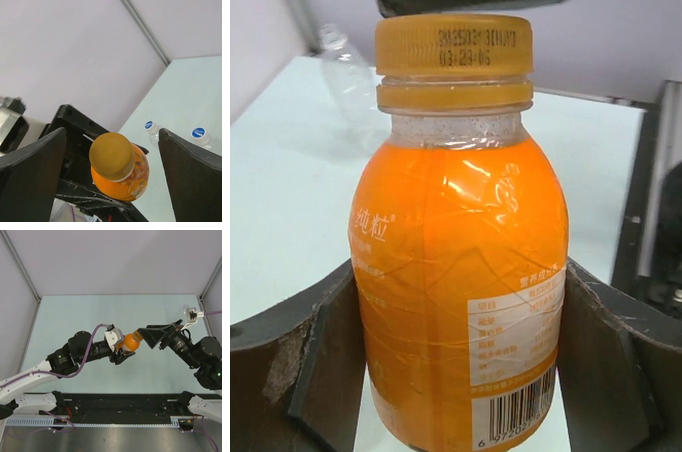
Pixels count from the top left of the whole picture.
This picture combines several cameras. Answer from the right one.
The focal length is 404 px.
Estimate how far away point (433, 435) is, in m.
0.107
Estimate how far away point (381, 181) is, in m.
0.098
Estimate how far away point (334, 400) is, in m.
0.097
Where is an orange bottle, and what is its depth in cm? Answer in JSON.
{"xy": [444, 260], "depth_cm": 9.1}
